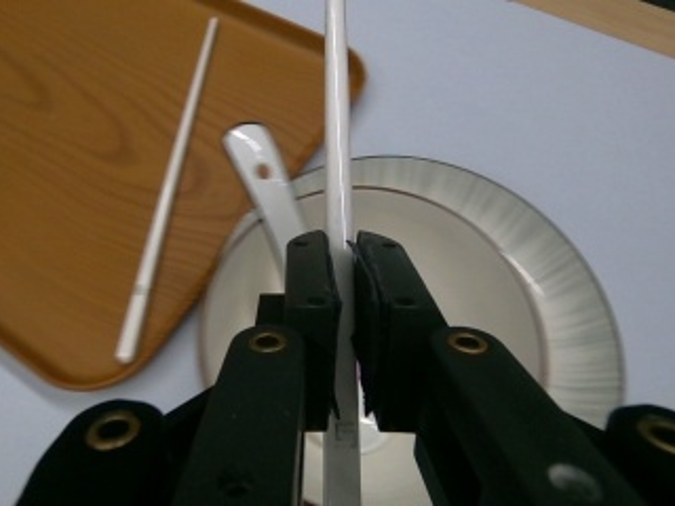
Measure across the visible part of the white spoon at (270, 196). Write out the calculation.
True size ~ 1.6 cm
Edges: (254, 204), (292, 187)
Size in the image = sqrt((292 - 254)**2 + (204 - 187)**2) = 42 px
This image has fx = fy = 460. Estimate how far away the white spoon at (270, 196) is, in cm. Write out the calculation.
Distance = focal length * true size / size in the image = 460 * 1.6 / 42 = 17.5 cm
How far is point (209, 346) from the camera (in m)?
0.153
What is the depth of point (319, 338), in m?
0.076
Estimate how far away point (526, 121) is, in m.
0.293
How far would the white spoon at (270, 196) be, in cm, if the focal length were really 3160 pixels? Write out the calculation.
Distance = focal length * true size / size in the image = 3160 * 1.6 / 42 = 120.4 cm
